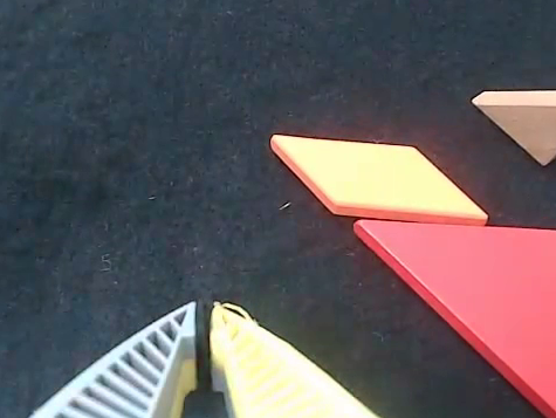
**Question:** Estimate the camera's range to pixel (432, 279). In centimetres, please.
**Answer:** 16.5 centimetres.

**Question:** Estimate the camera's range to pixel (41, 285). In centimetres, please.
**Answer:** 17.1 centimetres.

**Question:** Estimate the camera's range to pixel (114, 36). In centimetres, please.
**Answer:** 21.9 centimetres.

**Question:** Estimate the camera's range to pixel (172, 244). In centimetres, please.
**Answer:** 17.8 centimetres.

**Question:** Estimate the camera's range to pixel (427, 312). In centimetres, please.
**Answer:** 16.8 centimetres.

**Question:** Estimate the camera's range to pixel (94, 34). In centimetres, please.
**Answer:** 21.9 centimetres.

